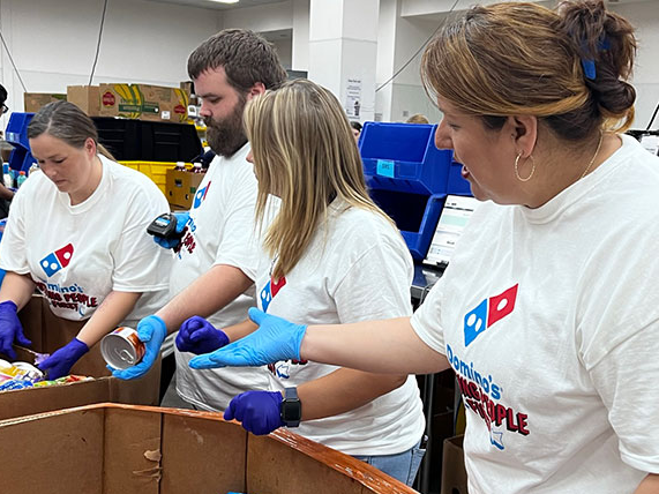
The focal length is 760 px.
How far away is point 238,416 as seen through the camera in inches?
46.5

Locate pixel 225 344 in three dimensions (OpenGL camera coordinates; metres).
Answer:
(-0.19, -0.18, -1.42)

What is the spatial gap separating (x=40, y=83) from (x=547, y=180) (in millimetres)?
11377

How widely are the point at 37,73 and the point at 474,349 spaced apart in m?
11.3

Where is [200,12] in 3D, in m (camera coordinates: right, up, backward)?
(-2.08, 3.79, -12.41)

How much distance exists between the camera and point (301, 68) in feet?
37.3

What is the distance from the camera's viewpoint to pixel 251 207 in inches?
66.6

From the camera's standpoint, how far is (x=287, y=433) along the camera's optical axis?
3.97 feet

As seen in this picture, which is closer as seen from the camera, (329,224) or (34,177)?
(329,224)

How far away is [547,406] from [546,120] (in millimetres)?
313

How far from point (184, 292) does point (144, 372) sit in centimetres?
20

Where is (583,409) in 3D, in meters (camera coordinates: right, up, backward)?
(0.28, -0.18, -0.82)

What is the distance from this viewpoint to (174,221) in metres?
1.93

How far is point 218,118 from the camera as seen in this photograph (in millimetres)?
1820

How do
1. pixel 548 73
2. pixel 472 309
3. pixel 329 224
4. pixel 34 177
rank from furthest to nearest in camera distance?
pixel 34 177 → pixel 329 224 → pixel 472 309 → pixel 548 73

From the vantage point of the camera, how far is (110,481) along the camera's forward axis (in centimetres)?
134

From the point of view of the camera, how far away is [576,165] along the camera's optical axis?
0.83 metres

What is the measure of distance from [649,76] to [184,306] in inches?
308

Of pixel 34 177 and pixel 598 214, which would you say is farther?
pixel 34 177

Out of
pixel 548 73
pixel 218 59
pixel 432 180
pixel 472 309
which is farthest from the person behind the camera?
pixel 432 180

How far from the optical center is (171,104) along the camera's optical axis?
6.77 metres

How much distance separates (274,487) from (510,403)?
50 centimetres
